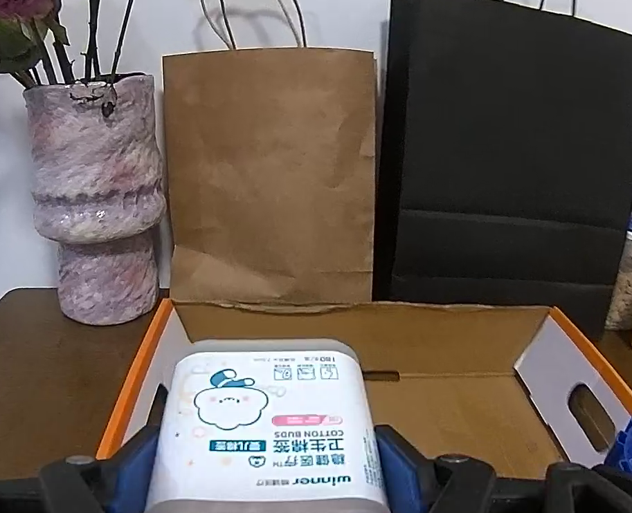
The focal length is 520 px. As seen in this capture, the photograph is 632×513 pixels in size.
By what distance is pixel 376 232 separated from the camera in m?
0.528

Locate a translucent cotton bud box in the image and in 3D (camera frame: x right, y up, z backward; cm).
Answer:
(266, 435), at (-1.3, -4.6, -12.7)

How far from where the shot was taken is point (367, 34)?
509 millimetres

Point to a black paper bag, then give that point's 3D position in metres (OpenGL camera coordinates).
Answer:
[513,158], at (0.183, 0.093, -0.449)

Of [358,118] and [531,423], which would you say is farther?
[358,118]

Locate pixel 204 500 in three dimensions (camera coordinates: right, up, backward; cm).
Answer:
(-2.6, -5.7, -11.0)

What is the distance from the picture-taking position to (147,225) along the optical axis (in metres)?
0.469

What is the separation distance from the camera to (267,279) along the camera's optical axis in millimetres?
515

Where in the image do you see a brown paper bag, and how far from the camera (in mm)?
[273,172], 491 mm

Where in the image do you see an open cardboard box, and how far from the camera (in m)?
(451, 400), 0.406 m

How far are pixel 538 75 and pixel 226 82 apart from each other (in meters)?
0.293

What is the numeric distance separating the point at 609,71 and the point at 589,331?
276 millimetres

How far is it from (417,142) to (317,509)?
1.242ft

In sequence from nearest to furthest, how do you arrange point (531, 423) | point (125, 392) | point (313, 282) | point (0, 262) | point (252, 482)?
point (252, 482) → point (125, 392) → point (531, 423) → point (313, 282) → point (0, 262)

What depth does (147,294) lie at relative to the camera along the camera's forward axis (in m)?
0.510

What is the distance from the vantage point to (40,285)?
58.9 centimetres

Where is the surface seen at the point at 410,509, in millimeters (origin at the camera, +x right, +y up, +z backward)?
(23, -58, -109)

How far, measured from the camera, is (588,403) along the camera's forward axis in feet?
1.109

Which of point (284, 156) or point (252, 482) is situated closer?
point (252, 482)

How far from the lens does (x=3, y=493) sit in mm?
79

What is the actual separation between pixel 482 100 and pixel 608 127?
0.138 m
